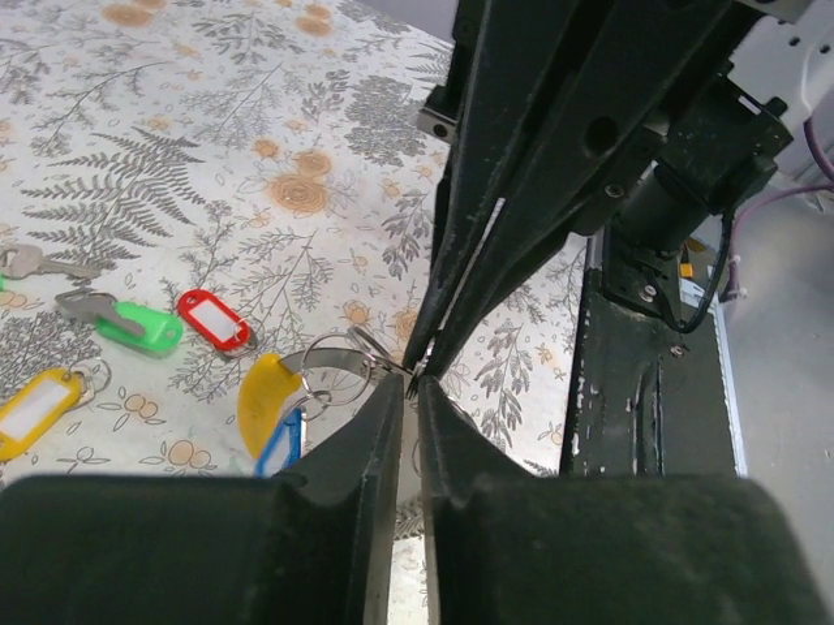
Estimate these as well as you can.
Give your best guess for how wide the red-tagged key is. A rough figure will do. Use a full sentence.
In reality, the red-tagged key is 2 centimetres wide.
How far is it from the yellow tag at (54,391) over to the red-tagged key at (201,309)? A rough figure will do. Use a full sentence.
Measured point to point, the yellow tag at (54,391) and the red-tagged key at (201,309) are 8 centimetres apart.
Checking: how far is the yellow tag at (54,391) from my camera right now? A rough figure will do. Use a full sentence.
The yellow tag at (54,391) has a depth from the camera of 24 centimetres.
